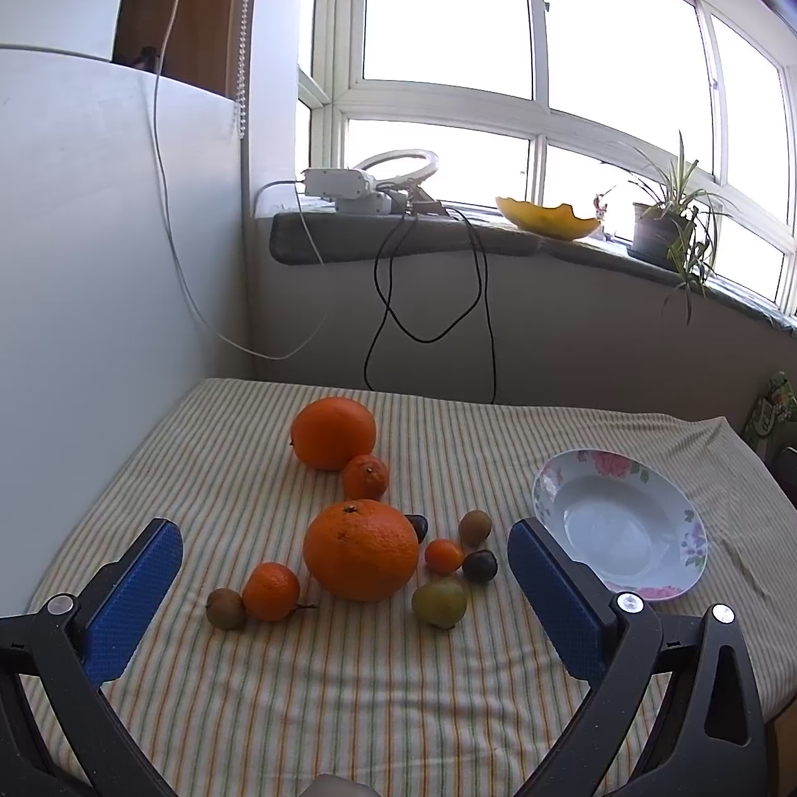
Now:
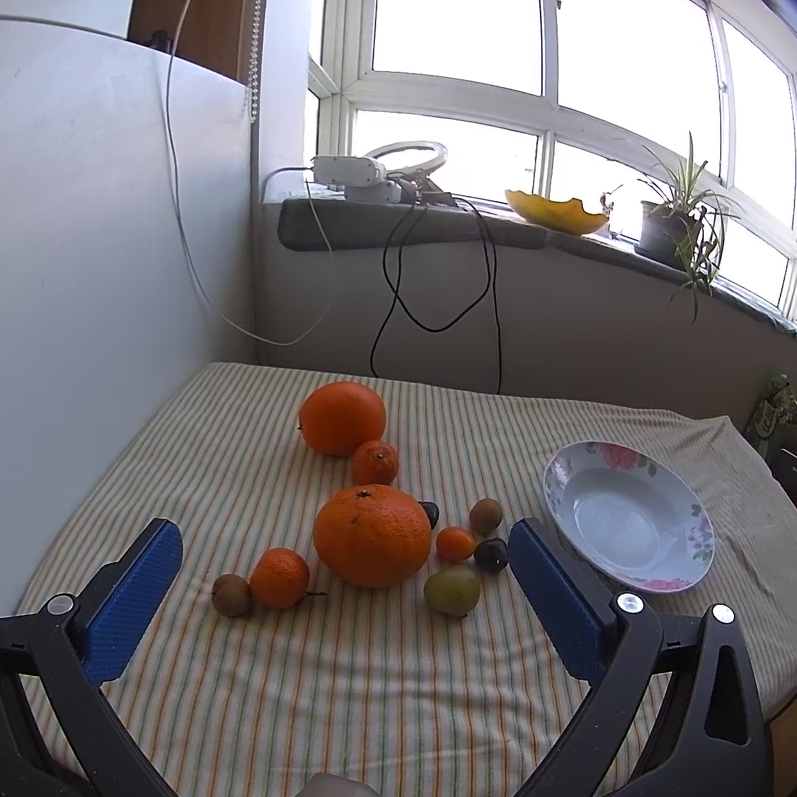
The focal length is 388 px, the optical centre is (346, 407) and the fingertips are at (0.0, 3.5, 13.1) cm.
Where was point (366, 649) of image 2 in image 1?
[356, 660]
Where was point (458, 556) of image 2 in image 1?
[446, 568]
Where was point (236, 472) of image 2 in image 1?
[230, 488]
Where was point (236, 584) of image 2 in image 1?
[230, 598]
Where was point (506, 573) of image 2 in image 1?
[495, 583]
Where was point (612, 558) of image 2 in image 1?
[603, 567]
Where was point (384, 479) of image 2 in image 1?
[374, 493]
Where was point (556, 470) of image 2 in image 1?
[545, 481]
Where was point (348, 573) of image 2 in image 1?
[337, 587]
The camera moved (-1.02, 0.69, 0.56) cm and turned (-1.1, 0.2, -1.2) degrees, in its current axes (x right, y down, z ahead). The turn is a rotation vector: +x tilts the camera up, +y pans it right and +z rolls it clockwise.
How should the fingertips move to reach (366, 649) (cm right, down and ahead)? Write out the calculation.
Same point in image 1: (356, 660)
Lens distortion: too large to triangulate
Estimated depth ≈ 20.7 cm
Right of the camera ≈ 1.3 cm
Down from the camera ≈ 15.1 cm
From the fingertips = (right, down, depth) − fingertips = (1.3, 15.1, 20.7) − (0.0, 3.5, 13.1) = (1.3, 11.6, 7.6) cm
Between the fingers? no
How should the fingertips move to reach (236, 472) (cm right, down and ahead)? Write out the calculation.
Same point in image 1: (230, 488)
Lens distortion: small
Without the rotation = (230, 488) rotated by (1.1, -0.2, 1.2) degrees = (227, 478)
Parallax in x = 227 − 236 = -9 px, too small to triangulate
Estimated depth ≈ 33.6 cm
Right of the camera ≈ -9.9 cm
Down from the camera ≈ 5.9 cm
From the fingertips = (right, down, depth) − fingertips = (-9.9, 5.9, 33.6) − (0.0, 3.5, 13.1) = (-9.9, 2.4, 20.5) cm
Between the fingers? no
